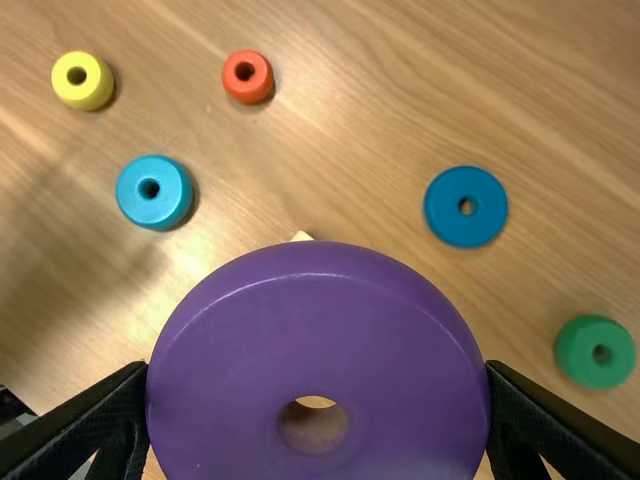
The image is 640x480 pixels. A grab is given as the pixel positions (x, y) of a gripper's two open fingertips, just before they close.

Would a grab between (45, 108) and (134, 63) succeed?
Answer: Yes

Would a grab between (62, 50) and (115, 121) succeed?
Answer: Yes

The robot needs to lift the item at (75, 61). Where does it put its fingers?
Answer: [[64, 116], [114, 55]]

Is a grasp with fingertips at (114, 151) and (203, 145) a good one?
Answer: No

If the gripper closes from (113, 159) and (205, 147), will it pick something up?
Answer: No

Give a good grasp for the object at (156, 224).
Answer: [[139, 238], [179, 149]]

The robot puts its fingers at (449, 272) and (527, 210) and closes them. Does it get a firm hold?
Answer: No

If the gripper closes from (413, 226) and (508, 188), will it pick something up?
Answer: Yes

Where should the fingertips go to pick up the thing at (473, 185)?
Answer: [[439, 160], [482, 257]]

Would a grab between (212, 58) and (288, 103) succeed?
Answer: Yes

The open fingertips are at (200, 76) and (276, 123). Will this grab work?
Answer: No

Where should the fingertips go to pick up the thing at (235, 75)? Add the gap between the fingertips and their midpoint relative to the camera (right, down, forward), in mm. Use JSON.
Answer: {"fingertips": [[215, 95], [284, 68]], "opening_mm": 64, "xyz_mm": [-55, -139, 337]}

